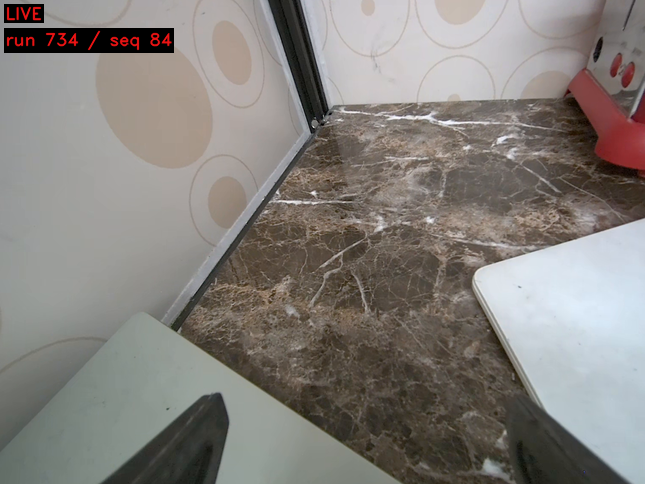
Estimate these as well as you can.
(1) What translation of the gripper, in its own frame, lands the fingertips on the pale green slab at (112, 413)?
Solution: 155 mm left / 78 mm down / 52 mm forward
